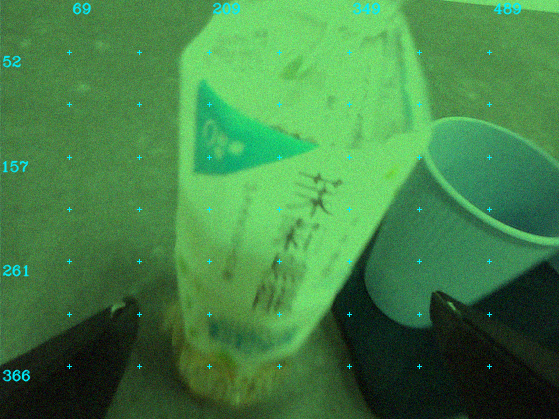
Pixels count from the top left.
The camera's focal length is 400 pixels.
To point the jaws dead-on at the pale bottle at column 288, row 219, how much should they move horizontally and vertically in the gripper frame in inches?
0.0 to the left; 1.4 up
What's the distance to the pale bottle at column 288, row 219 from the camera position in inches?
3.7
